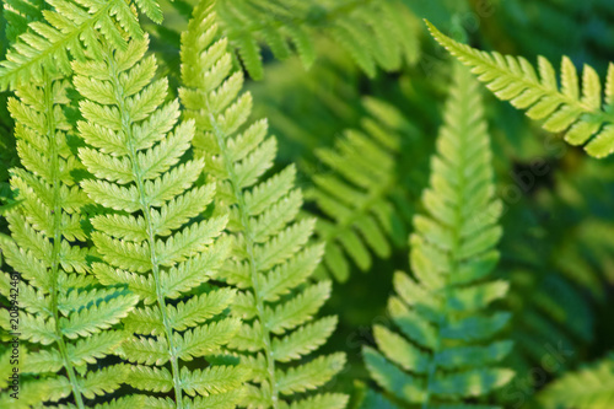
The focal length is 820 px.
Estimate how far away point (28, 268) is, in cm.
42.2
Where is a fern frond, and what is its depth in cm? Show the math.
Location: (450, 276)
Edges: (432, 407), (467, 73)
Size in the image = sqrt((467 - 432)^2 + (407 - 73)^2) = 336 px
Real size ≈ 23.0 cm
Distance = focal length * real size / size in the image = 820 * 23.0 / 336 = 56.1 cm
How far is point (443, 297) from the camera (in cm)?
56.5
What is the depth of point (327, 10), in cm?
68.0
